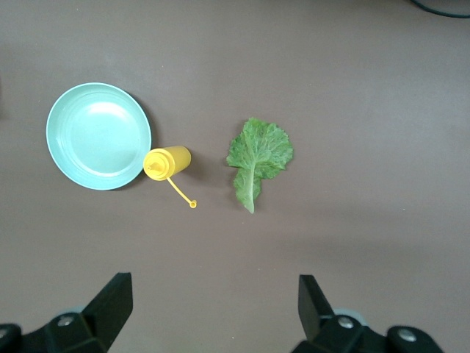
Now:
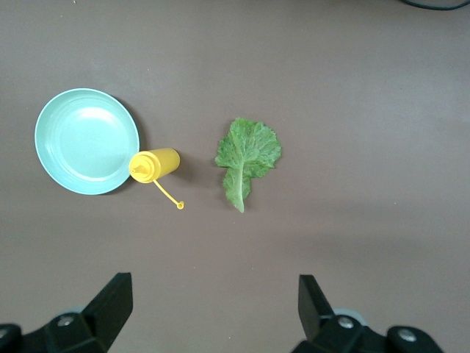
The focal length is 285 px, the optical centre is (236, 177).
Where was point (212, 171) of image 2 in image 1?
[223, 171]
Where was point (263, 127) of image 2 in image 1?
[276, 128]
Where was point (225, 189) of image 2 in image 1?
[236, 189]
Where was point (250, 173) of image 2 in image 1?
[260, 173]
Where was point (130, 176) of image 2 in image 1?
[142, 173]
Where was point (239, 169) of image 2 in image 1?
[250, 169]
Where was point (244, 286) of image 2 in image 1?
[250, 286]
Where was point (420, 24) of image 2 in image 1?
[437, 31]
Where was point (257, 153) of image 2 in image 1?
[269, 154]
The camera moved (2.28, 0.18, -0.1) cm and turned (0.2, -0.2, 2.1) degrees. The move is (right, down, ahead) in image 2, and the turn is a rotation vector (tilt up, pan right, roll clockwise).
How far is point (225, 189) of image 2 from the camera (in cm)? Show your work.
In image 1: (236, 189)
Lens distortion: small
Corrected for the turn = (236, 189) rotated by (-0.2, 0.2, -2.1) degrees = (237, 190)
Disparity in x = 237 - 225 = 12 px
Pixels from centre = 237 - 236 = 1 px
Depth = (focal length × move right - pixels from centre × move ahead) / disparity = (285 × 2.28 - 1 × (-0.1)) / 12 = (649.8 - (-0.1)) / 12 = 649.9 / 12 = 54.2 cm
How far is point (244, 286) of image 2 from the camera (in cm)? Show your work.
In image 1: (250, 286)
Lens distortion: small
Corrected for the turn = (250, 286) rotated by (-0.2, 0.2, -2.1) degrees = (255, 287)
Disparity in x = 255 - 244 = 11 px
Pixels from centre = 255 - 236 = 19 px
Depth = (focal length × move right - pixels from centre × move ahead) / disparity = (285 × 2.28 - 19 × (-0.1)) / 11 = (649.8 - (-1.9)) / 11 = 651.7 / 11 = 59.2 cm
